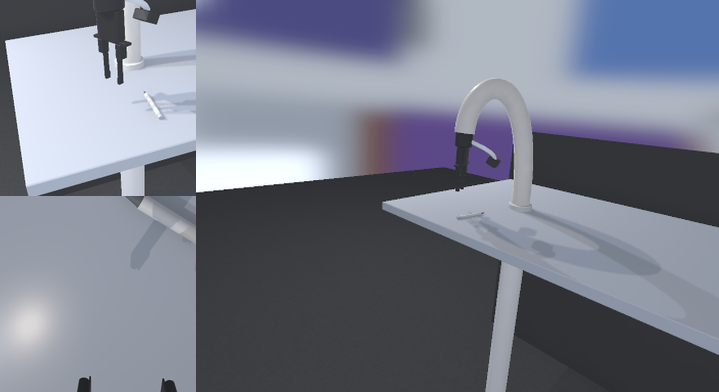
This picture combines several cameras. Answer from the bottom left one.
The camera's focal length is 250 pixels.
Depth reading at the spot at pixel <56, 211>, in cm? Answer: 17.1 centimetres.
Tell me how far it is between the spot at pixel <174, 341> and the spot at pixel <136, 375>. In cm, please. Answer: 4.8 centimetres.
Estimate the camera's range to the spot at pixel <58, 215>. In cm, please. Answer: 17.2 centimetres.
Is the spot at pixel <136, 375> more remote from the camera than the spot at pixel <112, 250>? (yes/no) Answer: Yes.
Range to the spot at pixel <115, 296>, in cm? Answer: 19.6 centimetres.
